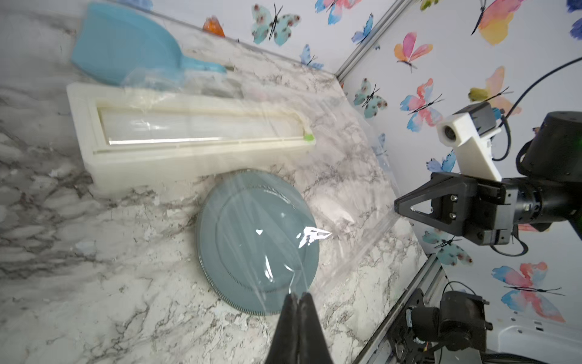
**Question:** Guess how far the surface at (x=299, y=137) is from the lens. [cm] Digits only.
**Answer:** 40.2

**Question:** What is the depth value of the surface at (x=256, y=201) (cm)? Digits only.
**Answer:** 37.6

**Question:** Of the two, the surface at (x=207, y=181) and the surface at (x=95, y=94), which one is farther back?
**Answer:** surface at (x=207, y=181)

